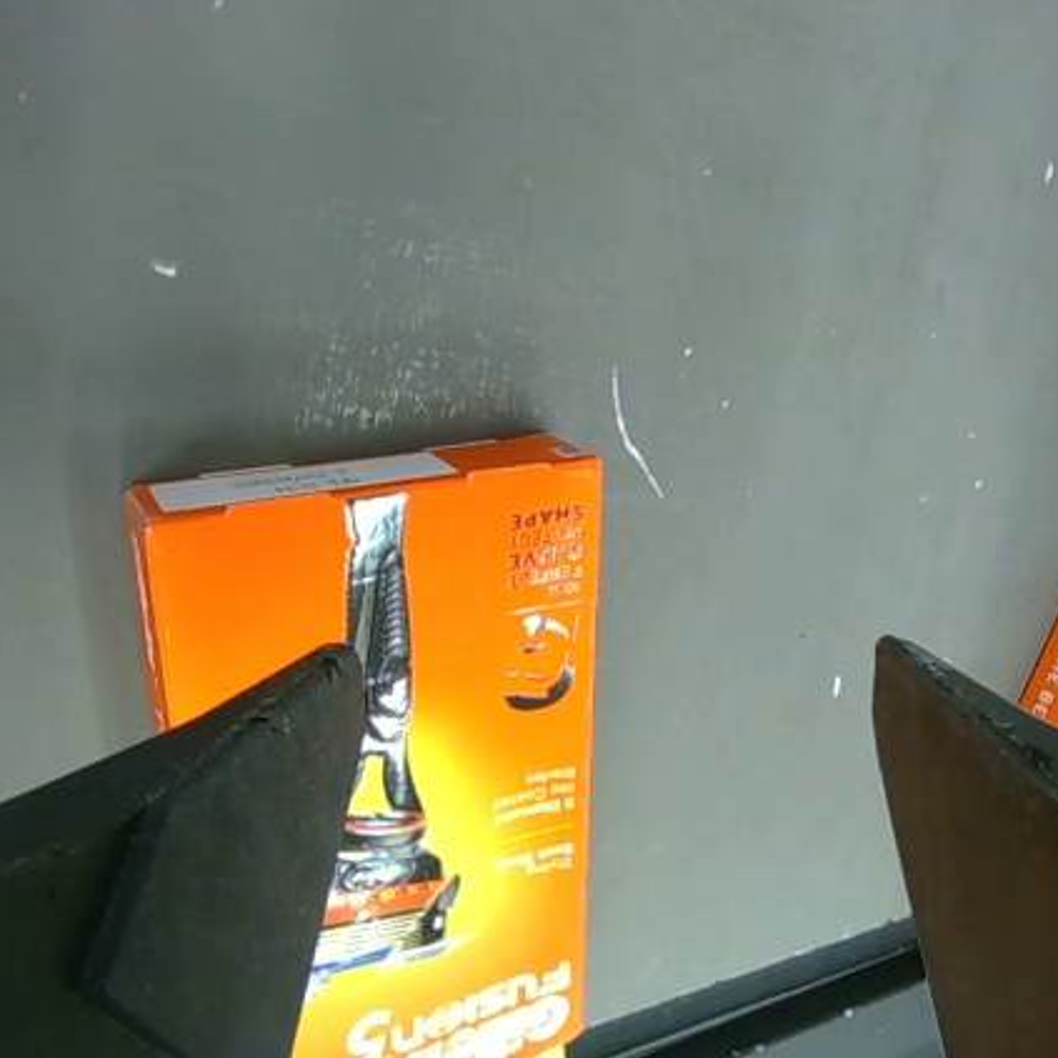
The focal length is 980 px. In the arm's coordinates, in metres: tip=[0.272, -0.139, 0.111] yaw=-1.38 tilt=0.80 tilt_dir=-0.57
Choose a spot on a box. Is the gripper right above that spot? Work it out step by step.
Box: at (448, 561)
Where the gripper would land: (417, 541)
Offset right in the image ~ 0.008 m
Offset up in the image ~ -0.007 m
Image right, in the arm's axes = (cos(yaw), sin(yaw)) = (cos(-1.38), sin(-1.38)) = (0.190, -0.982)
Image up, in the arm's axes = (-sin(yaw), cos(yaw)) = (0.982, 0.190)
Move = offset right * image right + offset up * image up = 0.008 * (0.190, -0.982) + (-0.007) * (0.982, 0.190) = (-0.005, -0.009) m
New position = tip + move = (0.272, -0.139) + (-0.005, -0.009) = (0.267, -0.148) m
Length of the move = sqrt((-0.005)**2 + (-0.009)**2) = 0.010 m
Lined up (within 0.02 m)? 0.010 < 0.02, so yes
